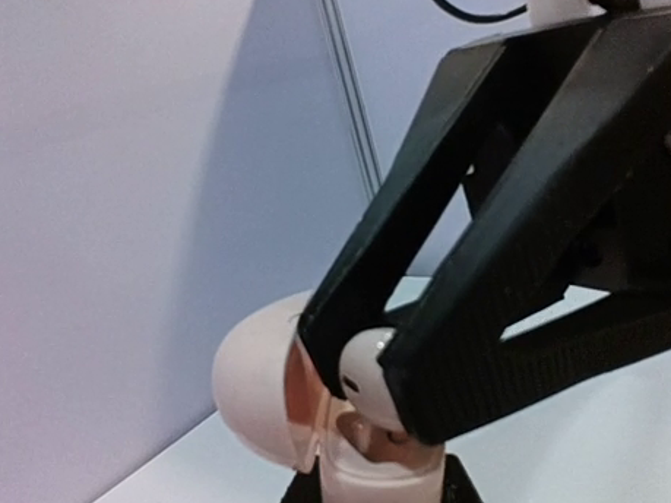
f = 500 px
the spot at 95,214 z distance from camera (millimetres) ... 639
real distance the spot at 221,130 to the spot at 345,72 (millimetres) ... 361
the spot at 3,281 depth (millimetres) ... 538
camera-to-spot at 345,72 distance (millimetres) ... 1030
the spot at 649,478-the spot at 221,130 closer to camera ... spot at 649,478
